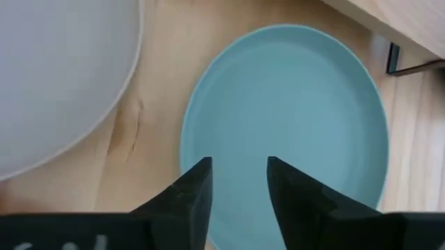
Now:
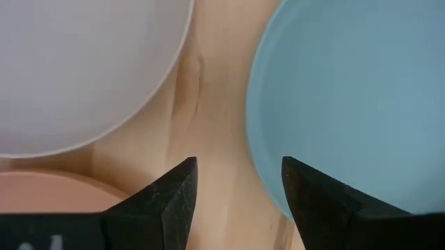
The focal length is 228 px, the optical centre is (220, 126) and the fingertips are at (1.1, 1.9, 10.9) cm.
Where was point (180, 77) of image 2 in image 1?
[118, 120]
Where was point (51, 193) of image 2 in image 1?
out of view
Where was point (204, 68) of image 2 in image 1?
[144, 112]
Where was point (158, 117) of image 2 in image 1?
[91, 156]
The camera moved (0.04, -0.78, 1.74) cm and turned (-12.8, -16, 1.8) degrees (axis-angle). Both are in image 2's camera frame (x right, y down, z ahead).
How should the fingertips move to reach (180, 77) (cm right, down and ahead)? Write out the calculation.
Match in image 1: (118, 120)
Lens distortion: small
With the camera's turn undone = (118, 120) rotated by (12.8, 16, -1.8) degrees = (185, 72)
Parallax in x = 185 - 180 = 5 px, too small to triangulate
Depth ~ 12.9 cm
Right of the camera = (x - centre x) * depth / focal length = (180 - 220) * 12.9 / 228 = -2.3 cm
Down from the camera = (y - centre y) * depth / focal length = (77 - 126) * 12.9 / 228 = -2.8 cm
Offset = (right, down, depth) - fingertips = (-2.3, -2.8, 12.9) - (1.1, 1.9, 10.9) = (-3.4, -4.7, 2.0) cm
Between the fingers? no
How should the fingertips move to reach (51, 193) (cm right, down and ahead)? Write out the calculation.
Match in image 1: out of view, so can't triangulate
Depth ~ 12.0 cm
Right of the camera ~ -9.1 cm
Down from the camera ~ 3.6 cm
Offset = (right, down, depth) - fingertips = (-9.1, 3.6, 12.0) - (1.1, 1.9, 10.9) = (-10.2, 1.7, 1.1) cm
Between the fingers? no
